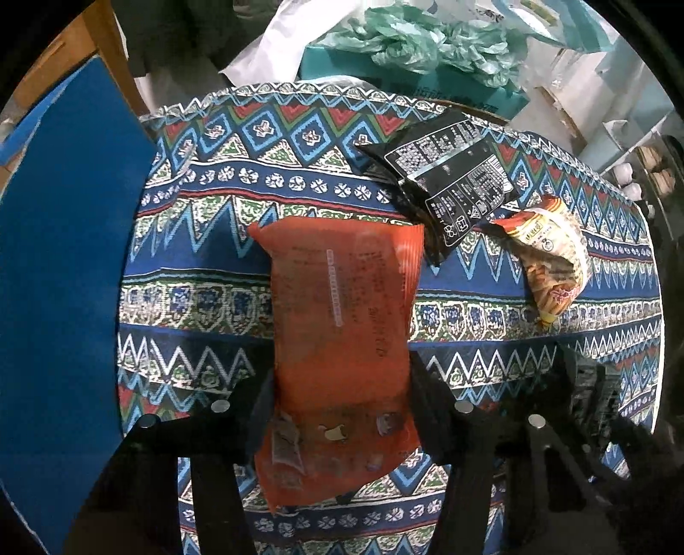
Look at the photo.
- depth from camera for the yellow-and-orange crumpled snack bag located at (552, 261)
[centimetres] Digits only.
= 13.8
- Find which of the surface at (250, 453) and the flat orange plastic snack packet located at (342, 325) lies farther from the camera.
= flat orange plastic snack packet located at (342, 325)
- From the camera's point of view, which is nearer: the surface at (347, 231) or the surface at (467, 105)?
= surface at (347, 231)
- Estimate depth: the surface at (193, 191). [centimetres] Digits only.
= 13.4
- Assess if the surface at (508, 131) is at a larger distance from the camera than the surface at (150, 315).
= Yes.
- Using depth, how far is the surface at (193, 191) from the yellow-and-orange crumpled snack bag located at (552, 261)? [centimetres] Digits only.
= 24.0
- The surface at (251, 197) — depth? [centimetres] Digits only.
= 14.0
